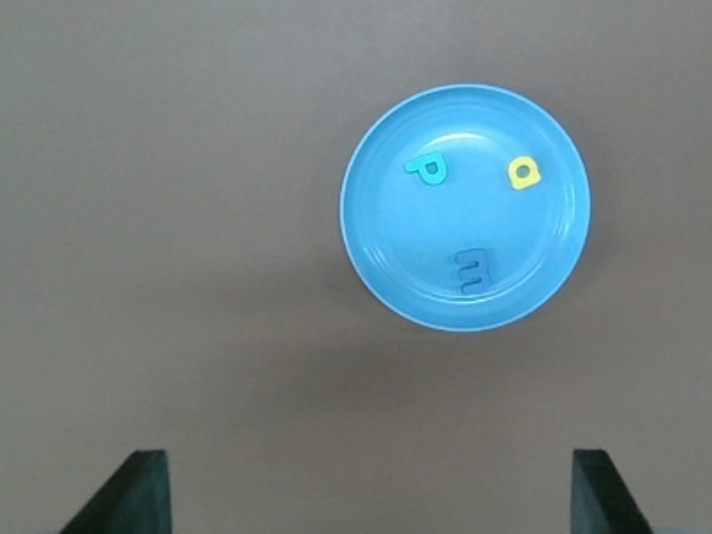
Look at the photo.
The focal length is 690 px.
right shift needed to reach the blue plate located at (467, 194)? yes
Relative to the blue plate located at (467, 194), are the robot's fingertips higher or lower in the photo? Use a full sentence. The robot's fingertips are lower in the photo.
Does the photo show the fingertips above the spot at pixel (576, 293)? No.
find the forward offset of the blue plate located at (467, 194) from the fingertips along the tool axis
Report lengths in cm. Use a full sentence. The approach depth from the fingertips to the blue plate located at (467, 194) is about 39.5 cm.
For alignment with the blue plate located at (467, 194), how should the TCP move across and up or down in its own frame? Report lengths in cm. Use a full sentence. The in-plane displacement from the gripper axis to the blue plate located at (467, 194) amounts to 5.1 cm right and 3.8 cm up.
